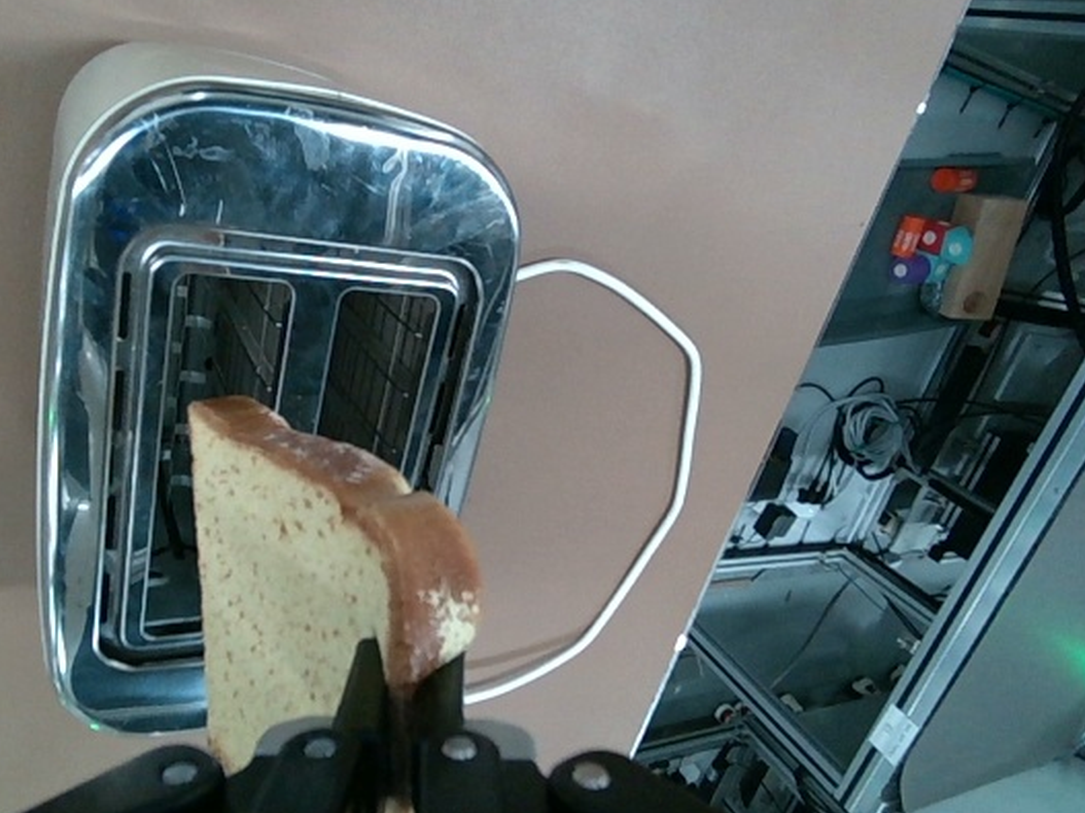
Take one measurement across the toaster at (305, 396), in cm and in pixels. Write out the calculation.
True size ≈ 15.4 cm
Endpoints: (41, 382), (487, 407)
Size in the image = √((487 - 41)² + (407 - 382)²) = 447 px
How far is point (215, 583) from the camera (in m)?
0.213
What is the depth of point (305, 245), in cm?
24.9
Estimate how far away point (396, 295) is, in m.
0.285
